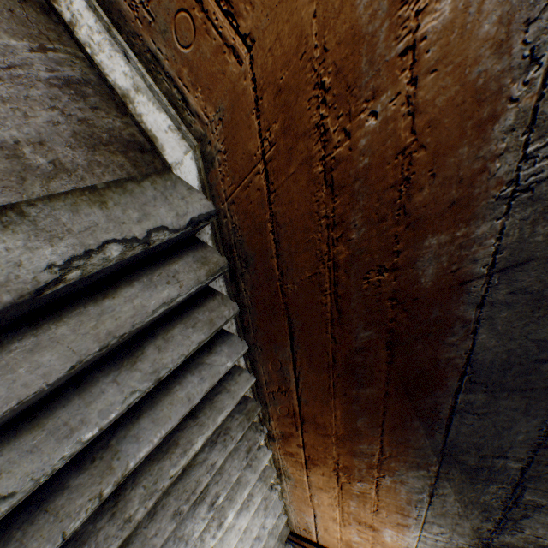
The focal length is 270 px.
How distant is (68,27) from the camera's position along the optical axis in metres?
1.25

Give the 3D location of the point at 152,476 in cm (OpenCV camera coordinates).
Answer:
(-62, 103, 140)

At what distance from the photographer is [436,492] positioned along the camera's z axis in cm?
145

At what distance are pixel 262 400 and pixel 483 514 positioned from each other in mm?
1339

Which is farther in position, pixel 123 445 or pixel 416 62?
pixel 123 445

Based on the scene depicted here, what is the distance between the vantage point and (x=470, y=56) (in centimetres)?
66

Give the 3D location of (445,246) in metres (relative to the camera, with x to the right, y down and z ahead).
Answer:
(0.55, -0.09, 0.88)

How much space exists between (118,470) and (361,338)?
1214mm

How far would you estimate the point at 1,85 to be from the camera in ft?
3.30

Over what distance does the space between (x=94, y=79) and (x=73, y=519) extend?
6.09ft

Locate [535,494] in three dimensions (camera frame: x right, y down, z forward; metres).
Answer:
(1.07, 0.90, 1.12)

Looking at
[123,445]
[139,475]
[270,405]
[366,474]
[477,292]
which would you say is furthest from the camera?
[270,405]

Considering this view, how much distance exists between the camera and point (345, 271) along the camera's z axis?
1135 mm

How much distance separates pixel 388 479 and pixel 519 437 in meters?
0.89

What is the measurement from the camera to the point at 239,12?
0.90m

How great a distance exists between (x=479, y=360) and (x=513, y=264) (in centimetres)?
39

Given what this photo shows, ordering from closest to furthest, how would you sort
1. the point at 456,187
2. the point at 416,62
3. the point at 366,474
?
the point at 416,62
the point at 456,187
the point at 366,474

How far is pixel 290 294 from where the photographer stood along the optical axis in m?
1.37

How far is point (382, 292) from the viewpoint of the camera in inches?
42.6

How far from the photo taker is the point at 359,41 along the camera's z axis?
30.1 inches

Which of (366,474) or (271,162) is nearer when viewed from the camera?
(271,162)

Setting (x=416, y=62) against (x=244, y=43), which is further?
(x=244, y=43)

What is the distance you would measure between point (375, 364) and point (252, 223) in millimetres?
877
